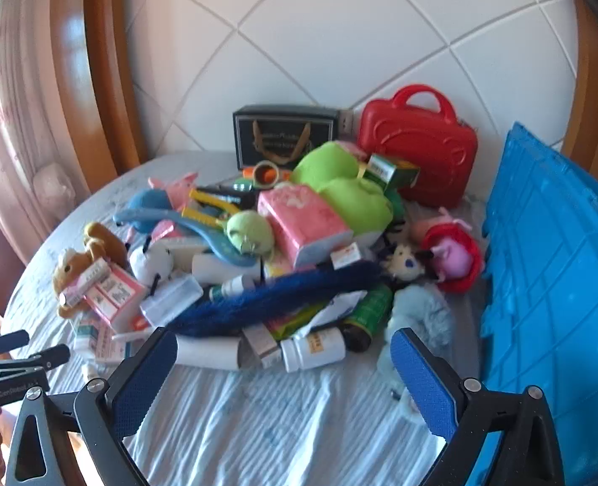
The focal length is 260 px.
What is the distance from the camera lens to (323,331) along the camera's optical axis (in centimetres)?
31.3

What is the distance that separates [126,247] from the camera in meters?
0.443

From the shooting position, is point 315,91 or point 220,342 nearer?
point 220,342

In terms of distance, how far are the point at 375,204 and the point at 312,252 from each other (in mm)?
136

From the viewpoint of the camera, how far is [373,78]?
0.576 m

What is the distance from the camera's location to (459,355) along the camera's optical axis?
0.304 meters

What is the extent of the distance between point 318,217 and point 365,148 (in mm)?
326

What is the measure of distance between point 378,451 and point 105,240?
521 millimetres

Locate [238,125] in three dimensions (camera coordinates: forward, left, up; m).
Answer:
(0.623, 0.157, 0.312)

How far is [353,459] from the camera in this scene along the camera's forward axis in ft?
0.719

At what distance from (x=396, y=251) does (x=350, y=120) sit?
451 millimetres

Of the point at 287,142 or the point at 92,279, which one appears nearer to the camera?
the point at 92,279

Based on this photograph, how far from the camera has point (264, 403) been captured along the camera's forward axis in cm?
27.4

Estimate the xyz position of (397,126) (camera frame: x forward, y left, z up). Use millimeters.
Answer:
(505, -220, 258)

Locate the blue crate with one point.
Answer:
[555,282]

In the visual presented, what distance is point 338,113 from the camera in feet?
1.973

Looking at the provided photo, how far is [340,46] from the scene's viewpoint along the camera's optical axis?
21.16 inches
